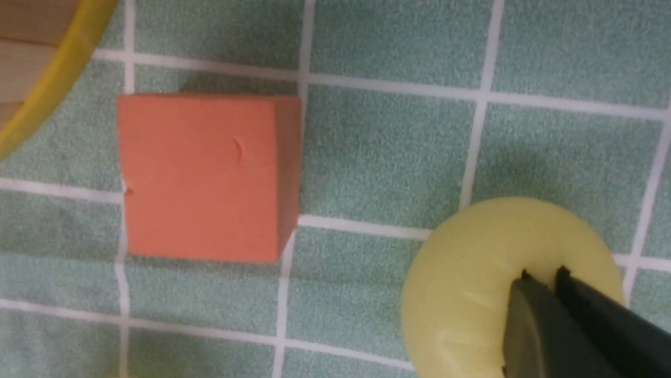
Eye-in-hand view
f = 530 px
Prompt: Where along the depth axis is the spot at pixel (234, 365), counting from the camera (cm)? No need to be exact. Don't use digits.
Response: sixteen centimetres

Prompt: Compute the depth of the spot at pixel (481, 2) in camera coordinates. Use cm. No need to be exact. Don't use digits.
Response: fourteen centimetres

Prompt: Which is further off, the spot at pixel (276, 27) or the spot at pixel (560, 235)?
Response: the spot at pixel (276, 27)

Prompt: how far away is the spot at pixel (540, 155) from the camera in this shot
Use cm. No need to be exact. Don't use digits.
Response: fourteen centimetres

